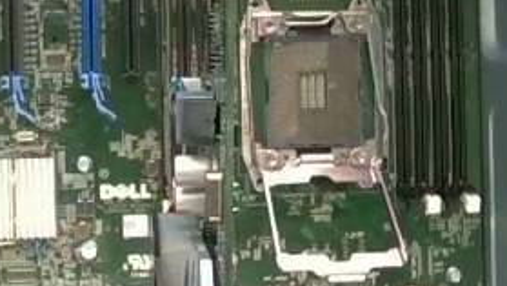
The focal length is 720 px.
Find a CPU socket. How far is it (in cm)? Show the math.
Pixel: (313, 117)
Endpoints: (311, 12), (314, 178)
Size in the image = sqrt((314 - 311)^2 + (178 - 12)^2) = 166 px
Physical size ≈ 8.7 cm
Depth = focal length * physical size / size in the image = 720 * 8.7 / 166 = 37.7 cm
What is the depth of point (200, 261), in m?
0.141
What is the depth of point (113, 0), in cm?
37.6
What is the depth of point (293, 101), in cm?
37.7
